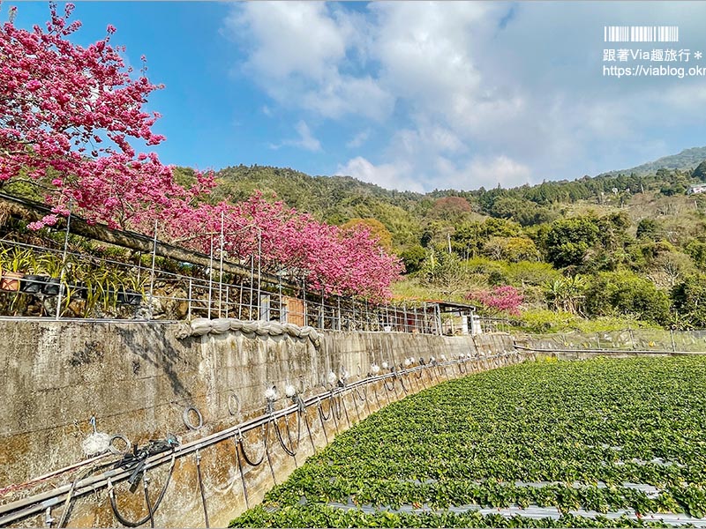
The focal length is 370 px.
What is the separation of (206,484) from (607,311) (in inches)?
1372

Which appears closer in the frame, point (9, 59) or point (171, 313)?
point (9, 59)

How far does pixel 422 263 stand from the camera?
40867 millimetres

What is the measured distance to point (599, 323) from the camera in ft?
92.1

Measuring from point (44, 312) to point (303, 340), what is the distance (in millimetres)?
4055

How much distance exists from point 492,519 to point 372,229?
1531 inches

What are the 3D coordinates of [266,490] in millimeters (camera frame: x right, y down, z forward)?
(-1165, 3090, 5128)

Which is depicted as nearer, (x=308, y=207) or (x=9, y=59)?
(x=9, y=59)

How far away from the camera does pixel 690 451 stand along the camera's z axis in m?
5.70

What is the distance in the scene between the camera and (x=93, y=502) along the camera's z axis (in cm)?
310

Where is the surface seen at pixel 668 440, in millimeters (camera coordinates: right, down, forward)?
(5587, 3114, 6345)

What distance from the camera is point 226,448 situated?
4.65m

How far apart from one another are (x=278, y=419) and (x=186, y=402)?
76.7 inches

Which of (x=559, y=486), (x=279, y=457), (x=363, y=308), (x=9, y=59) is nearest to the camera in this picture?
(x=9, y=59)

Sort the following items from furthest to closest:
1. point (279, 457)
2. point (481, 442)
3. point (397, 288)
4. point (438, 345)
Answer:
point (397, 288)
point (438, 345)
point (481, 442)
point (279, 457)

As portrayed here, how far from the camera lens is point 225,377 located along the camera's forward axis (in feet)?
16.4

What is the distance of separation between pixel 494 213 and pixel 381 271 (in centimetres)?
5705

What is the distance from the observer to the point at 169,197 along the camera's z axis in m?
6.58

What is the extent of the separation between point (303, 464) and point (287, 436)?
664 millimetres

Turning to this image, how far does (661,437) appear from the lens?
21.2 feet

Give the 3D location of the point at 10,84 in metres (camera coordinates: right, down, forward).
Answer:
(-3.23, -1.71, 3.65)

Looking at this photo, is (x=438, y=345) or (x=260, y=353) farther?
(x=438, y=345)

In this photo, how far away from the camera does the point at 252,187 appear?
41151mm
